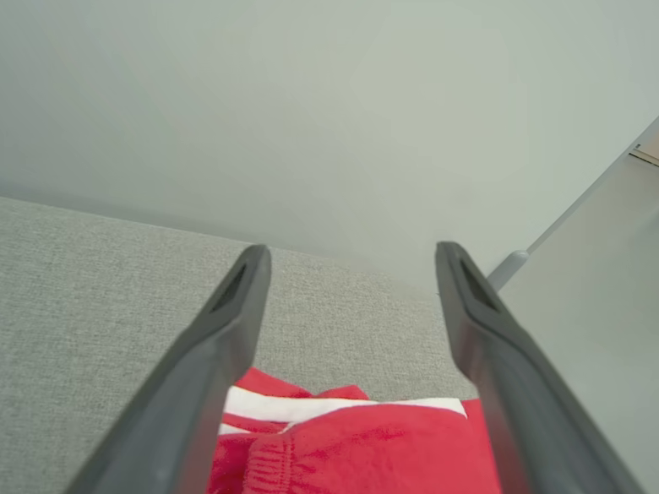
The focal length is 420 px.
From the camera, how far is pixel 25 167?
0.55 metres

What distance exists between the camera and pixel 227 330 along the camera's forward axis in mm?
83

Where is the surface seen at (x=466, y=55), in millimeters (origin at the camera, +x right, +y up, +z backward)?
(171, 240, -503)

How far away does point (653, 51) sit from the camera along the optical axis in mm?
523

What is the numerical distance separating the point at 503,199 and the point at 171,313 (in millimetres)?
584

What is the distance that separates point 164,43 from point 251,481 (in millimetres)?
456

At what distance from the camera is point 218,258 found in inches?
12.47

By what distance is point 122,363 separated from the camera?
0.23m

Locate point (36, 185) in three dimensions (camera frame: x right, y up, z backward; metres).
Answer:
(-0.408, 0.086, -0.573)

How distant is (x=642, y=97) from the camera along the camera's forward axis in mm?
571

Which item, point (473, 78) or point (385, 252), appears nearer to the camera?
point (473, 78)

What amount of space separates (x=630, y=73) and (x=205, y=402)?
2.270ft

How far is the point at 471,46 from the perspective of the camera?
0.50 meters

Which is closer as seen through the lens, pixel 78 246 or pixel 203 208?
pixel 78 246

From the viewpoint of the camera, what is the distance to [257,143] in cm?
56.3

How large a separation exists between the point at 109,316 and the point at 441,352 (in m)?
0.24

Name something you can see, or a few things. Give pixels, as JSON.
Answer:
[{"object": "garment", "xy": [355, 461]}]

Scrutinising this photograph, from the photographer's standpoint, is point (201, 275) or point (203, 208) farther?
point (203, 208)
